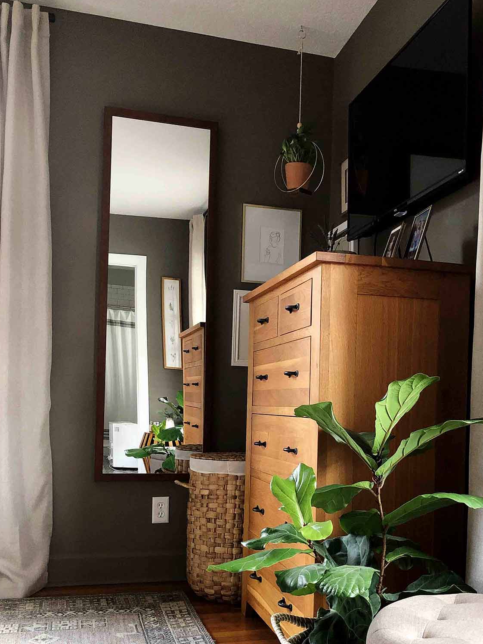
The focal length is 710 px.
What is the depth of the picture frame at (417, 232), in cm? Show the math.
Edge pixels: (425, 208), (412, 259)
Actual span ≈ 18.3 cm
Span in the image = sqrt((425 - 412)^2 + (259 - 208)^2) = 53 px
Distance = focal length * actual span / span in the image = 710 * 18.3 / 53 = 245.2 cm
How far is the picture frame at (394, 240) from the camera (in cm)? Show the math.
Edge pixels: (401, 222), (392, 258)
Actual span ≈ 13.6 cm
Span in the image = sqrt((401 - 392)^2 + (258 - 222)^2) = 37 px
Distance = focal length * actual span / span in the image = 710 * 13.6 / 37 = 261.0 cm
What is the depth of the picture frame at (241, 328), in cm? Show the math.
Edge pixels: (241, 290), (239, 367)
Actual span ≈ 37.7 cm
Span in the image = sqrt((241 - 239)^2 + (367 - 290)^2) = 77 px
Distance = focal length * actual span / span in the image = 710 * 37.7 / 77 = 347.6 cm
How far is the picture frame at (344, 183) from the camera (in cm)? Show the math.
Edge pixels: (344, 159), (344, 213)
Actual span ≈ 25.7 cm
Span in the image = 213 - 159 = 54 px
Distance = focal length * actual span / span in the image = 710 * 25.7 / 54 = 337.9 cm
